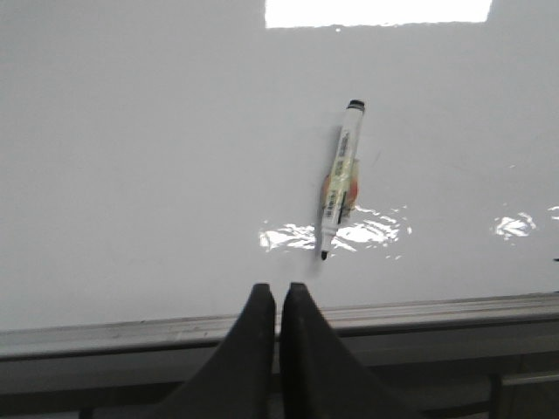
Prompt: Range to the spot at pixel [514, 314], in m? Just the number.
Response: 0.360

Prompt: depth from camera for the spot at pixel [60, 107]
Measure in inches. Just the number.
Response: 14.1

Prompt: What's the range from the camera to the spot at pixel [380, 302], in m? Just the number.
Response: 0.356

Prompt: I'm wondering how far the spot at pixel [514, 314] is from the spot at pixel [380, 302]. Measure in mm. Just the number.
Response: 112

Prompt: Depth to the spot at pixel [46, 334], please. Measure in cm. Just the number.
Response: 32.5

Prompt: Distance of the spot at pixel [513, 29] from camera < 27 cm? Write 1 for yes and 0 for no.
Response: 0

